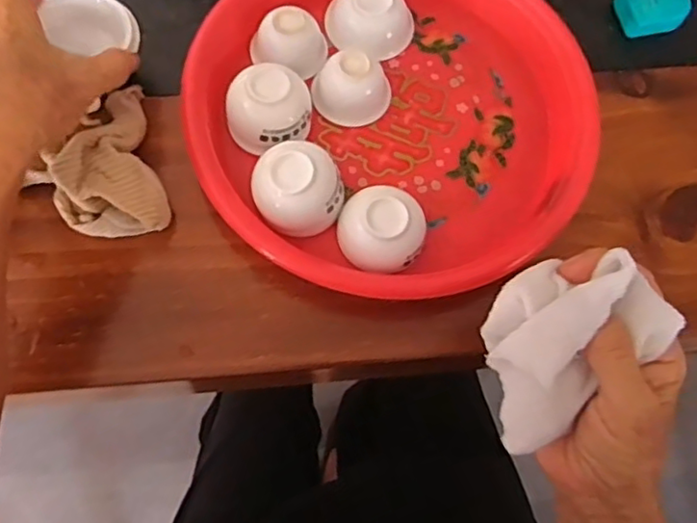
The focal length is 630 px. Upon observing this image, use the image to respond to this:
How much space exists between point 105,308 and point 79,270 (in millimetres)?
29

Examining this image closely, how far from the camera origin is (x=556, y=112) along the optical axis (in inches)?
16.26

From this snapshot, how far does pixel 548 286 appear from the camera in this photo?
0.301 metres

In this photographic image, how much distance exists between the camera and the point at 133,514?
3.288 feet

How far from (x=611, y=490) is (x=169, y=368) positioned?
9.40 inches

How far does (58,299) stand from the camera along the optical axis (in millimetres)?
365

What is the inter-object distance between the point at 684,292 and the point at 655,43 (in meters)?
0.191

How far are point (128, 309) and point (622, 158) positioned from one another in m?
0.333

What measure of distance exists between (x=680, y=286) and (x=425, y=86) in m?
0.208

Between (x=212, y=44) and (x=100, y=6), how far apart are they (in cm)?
7.0

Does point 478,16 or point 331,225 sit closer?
point 331,225

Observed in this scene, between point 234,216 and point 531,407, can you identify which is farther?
point 234,216

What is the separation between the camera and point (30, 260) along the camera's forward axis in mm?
382

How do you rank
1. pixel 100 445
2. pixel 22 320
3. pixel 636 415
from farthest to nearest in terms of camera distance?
1. pixel 100 445
2. pixel 22 320
3. pixel 636 415

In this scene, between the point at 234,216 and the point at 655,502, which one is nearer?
the point at 655,502

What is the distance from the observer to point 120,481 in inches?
39.93

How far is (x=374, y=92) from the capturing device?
1.344ft

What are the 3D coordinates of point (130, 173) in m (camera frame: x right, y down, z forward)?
(-0.128, -0.051, 0.360)

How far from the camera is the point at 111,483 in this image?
1.009 m

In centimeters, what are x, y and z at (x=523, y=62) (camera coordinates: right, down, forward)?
(11.9, -13.6, 43.2)

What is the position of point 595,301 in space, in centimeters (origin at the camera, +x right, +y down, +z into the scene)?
(10.9, 1.8, 28.3)

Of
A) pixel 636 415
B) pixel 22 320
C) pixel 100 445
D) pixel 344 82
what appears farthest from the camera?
pixel 100 445

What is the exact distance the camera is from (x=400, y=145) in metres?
0.410
